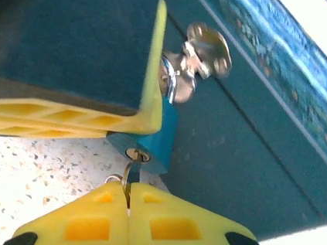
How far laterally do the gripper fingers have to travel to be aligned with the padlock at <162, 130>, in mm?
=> 11 millimetres to the right
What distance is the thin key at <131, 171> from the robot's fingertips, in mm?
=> 9 millimetres
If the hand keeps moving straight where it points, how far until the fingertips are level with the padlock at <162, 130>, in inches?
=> 0.6 inches
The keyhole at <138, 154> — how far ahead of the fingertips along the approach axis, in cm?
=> 1.1 centimetres
